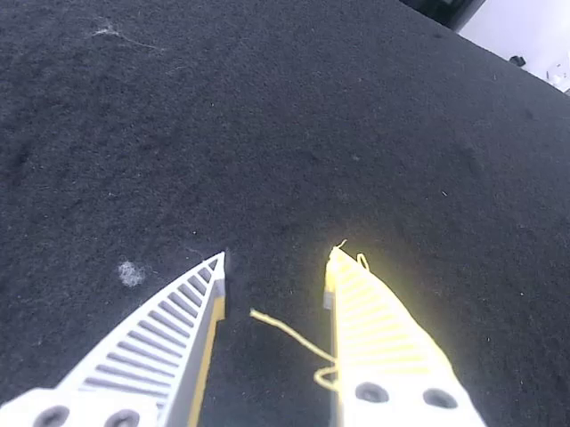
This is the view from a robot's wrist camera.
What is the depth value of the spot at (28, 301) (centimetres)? 15.9 cm
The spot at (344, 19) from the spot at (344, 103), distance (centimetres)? 9.5 cm
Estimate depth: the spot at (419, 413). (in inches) 2.8 in
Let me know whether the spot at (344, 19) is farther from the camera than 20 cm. yes
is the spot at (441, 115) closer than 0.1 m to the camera no
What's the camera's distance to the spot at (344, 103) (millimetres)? 274 mm
